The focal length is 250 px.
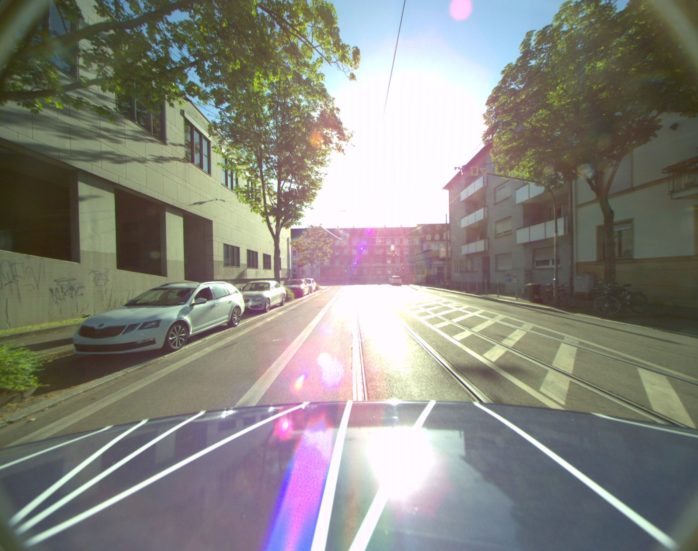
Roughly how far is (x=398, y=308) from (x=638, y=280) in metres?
10.1

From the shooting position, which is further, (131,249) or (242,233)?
(242,233)

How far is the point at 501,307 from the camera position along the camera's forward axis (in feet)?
40.9

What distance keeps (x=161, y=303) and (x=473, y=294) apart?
765 inches

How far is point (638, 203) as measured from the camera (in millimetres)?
10346

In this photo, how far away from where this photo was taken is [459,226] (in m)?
27.8

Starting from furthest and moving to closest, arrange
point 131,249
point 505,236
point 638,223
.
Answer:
1. point 505,236
2. point 131,249
3. point 638,223

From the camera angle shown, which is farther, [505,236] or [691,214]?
[505,236]

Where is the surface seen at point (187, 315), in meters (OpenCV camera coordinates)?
(-3.86, 0.87, 5.81)

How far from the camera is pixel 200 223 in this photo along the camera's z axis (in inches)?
646

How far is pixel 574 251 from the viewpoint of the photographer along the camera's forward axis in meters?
13.3

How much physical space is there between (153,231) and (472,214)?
27995 millimetres

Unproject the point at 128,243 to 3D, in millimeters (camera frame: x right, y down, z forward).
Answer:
(-14911, -2356, 16496)

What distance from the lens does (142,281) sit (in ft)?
35.8

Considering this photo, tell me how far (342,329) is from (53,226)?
17164 mm

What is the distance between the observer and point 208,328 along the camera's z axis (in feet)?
21.4

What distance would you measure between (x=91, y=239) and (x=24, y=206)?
25.1ft

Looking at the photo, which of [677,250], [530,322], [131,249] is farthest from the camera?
[131,249]

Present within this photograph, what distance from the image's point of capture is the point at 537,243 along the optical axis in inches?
630

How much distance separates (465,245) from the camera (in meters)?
26.3

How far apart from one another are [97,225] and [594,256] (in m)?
21.8

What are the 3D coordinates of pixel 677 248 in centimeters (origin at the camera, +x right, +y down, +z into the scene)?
(1218, -110, 912)

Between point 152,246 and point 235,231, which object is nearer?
point 152,246
